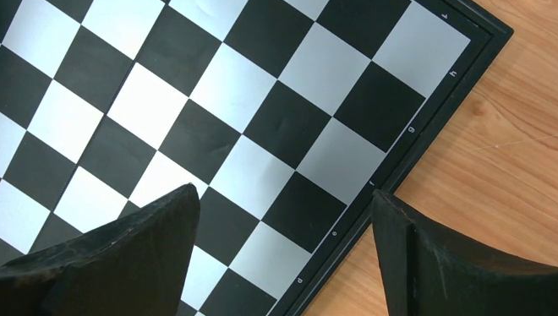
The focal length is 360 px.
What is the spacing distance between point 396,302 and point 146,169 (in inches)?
6.18

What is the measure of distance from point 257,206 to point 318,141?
0.051 metres

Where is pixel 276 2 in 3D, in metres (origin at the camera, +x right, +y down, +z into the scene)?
(-0.001, -0.081, 0.187)

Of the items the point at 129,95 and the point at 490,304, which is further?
the point at 129,95

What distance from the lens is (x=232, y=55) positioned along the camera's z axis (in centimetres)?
19.5

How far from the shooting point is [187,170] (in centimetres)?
20.9

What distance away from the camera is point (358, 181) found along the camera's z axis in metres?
0.197

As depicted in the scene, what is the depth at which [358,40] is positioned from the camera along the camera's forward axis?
0.185 meters

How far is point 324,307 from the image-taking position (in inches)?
9.00

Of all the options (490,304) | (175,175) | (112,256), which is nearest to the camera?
(490,304)

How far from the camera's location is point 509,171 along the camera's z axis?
0.202 metres

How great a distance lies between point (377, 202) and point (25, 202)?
213 millimetres

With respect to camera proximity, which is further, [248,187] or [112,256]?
[248,187]

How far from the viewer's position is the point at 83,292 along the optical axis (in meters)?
0.073

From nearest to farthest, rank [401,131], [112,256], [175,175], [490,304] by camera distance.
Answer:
[490,304]
[112,256]
[401,131]
[175,175]

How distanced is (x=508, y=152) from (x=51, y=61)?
0.266 m

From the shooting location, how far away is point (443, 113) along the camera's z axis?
184mm

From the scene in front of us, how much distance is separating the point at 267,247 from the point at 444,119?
0.120 metres

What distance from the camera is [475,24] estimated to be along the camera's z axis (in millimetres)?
175

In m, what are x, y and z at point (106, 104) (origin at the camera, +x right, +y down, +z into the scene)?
(-0.097, -0.031, 0.210)

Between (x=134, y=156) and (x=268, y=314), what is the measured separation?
121mm

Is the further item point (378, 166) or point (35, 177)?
point (35, 177)

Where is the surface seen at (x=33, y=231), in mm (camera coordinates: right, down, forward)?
(-151, 45, 231)
